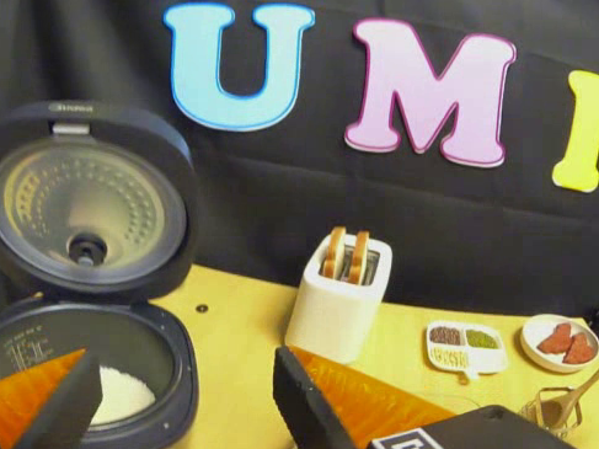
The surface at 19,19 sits 72.8 centimeters from the camera.
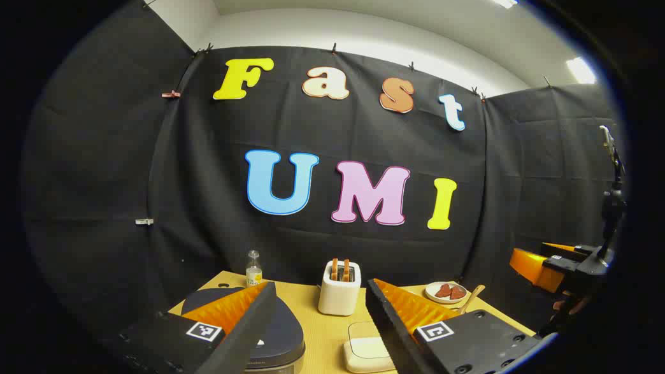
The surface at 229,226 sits 83.3 centimeters from the camera.
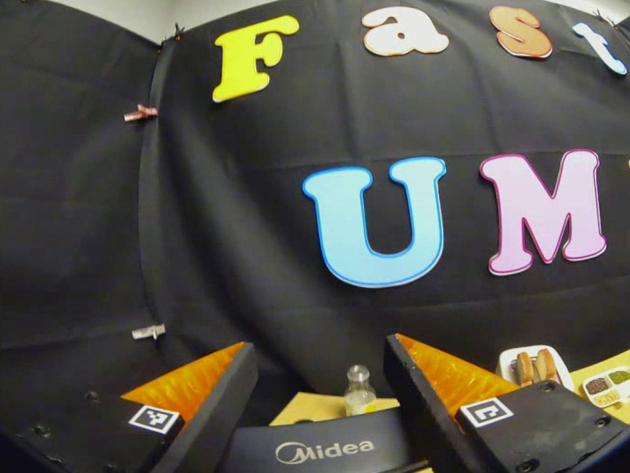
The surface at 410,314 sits 61.3 centimeters from the camera.
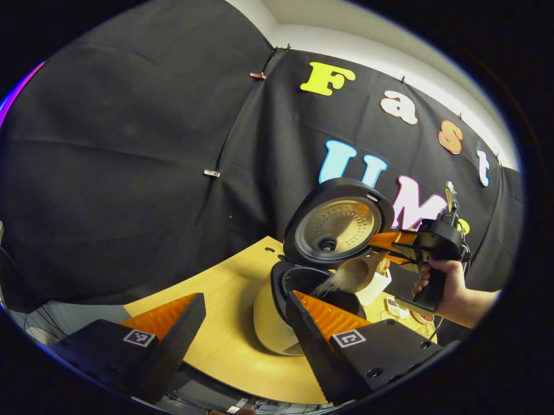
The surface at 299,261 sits 43.9 centimeters from the camera.
